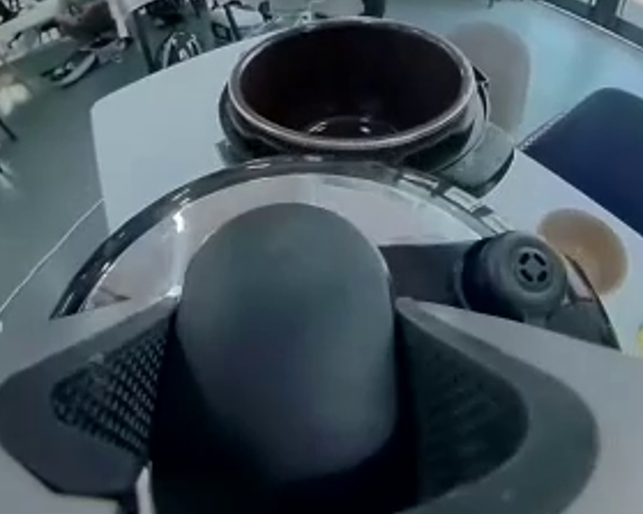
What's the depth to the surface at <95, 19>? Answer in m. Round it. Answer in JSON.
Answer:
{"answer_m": 2.40}
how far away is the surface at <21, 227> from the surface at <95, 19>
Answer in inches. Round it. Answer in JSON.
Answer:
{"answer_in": 89}
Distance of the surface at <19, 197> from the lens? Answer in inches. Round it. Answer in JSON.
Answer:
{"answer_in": 72}
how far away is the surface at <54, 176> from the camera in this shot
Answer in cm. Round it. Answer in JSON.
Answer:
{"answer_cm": 192}
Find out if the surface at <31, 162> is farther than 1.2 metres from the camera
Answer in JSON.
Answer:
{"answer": true}
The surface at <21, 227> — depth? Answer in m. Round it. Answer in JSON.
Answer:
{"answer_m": 1.72}
